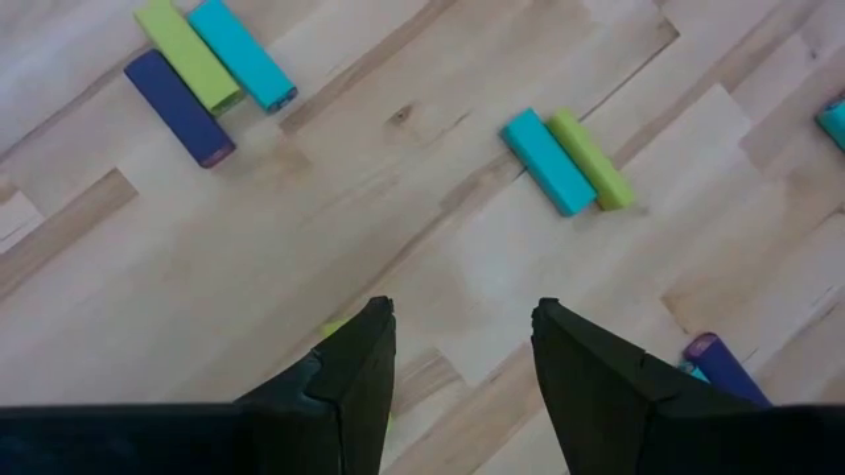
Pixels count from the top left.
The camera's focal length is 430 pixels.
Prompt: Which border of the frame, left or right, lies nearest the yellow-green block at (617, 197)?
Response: right

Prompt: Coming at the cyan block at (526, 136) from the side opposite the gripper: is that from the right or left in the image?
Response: right

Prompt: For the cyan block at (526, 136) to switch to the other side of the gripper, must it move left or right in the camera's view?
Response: left

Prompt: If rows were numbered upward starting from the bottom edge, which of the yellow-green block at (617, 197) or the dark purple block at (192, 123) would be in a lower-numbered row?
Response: the yellow-green block

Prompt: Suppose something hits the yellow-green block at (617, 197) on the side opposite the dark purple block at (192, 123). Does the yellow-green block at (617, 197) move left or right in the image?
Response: left

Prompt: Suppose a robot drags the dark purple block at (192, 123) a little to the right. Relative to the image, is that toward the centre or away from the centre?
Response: toward the centre

